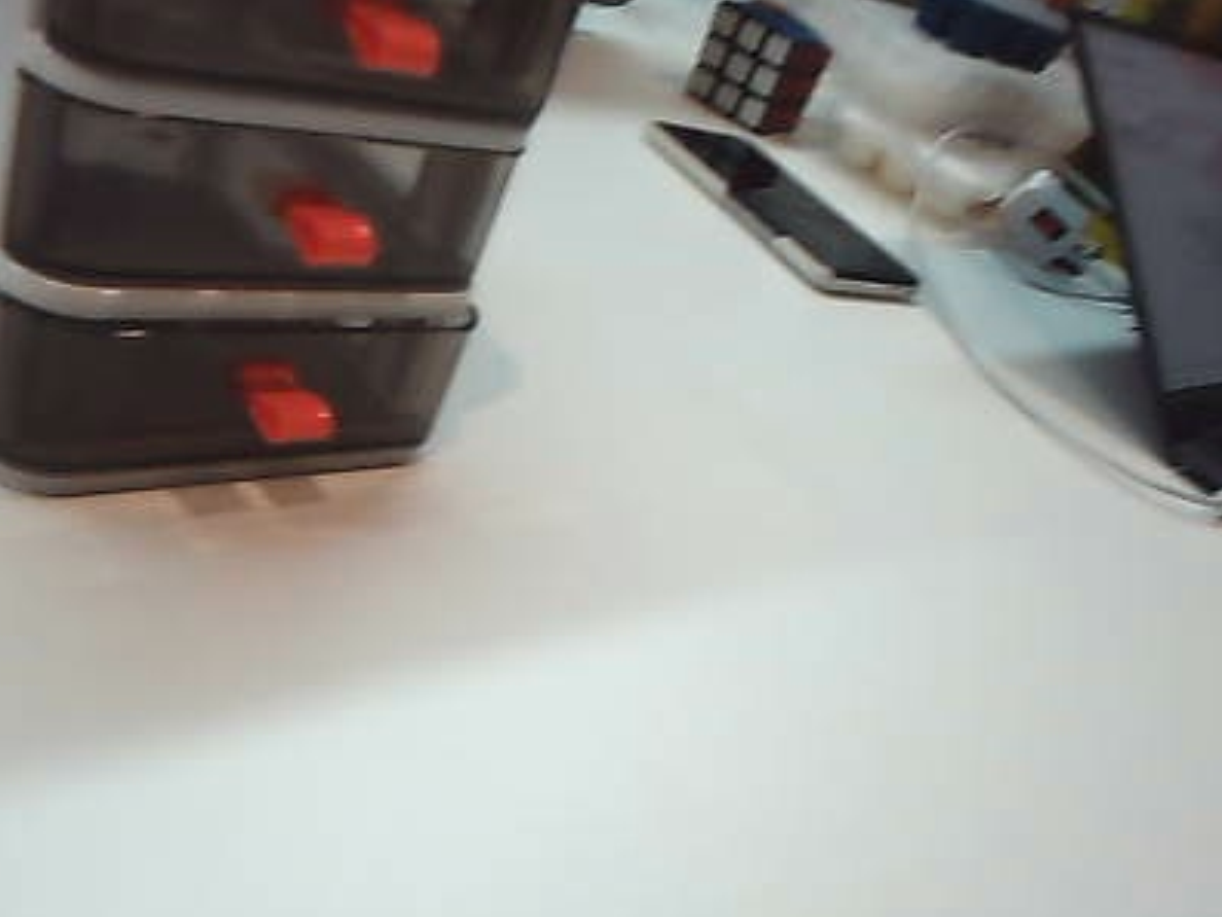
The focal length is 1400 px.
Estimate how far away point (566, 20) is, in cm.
35.5
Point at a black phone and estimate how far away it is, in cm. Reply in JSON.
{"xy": [769, 202], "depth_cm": 73.5}
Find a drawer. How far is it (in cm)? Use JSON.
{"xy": [128, 199], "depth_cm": 31.4}
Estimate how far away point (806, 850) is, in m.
0.347
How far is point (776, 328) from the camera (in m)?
0.624
